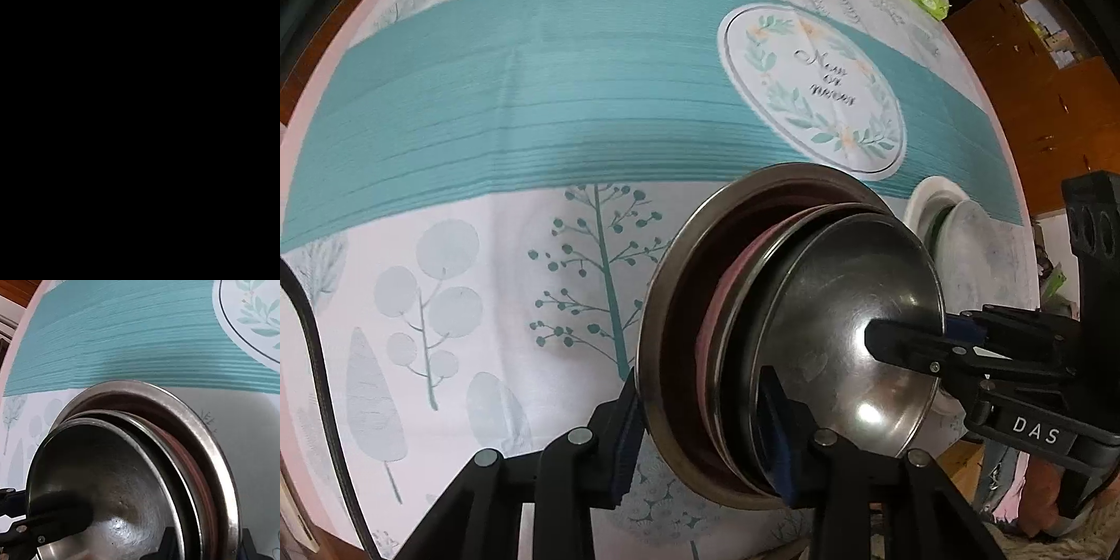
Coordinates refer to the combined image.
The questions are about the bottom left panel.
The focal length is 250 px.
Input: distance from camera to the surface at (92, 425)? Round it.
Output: ~12 centimetres.
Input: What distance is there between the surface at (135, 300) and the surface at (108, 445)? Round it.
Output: ~19 centimetres.
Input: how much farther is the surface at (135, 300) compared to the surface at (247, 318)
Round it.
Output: ~8 centimetres.
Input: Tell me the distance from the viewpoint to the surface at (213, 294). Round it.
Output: ~20 centimetres.
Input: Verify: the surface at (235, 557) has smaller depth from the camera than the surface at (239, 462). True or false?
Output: True.
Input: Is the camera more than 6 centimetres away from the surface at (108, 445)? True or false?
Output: True.
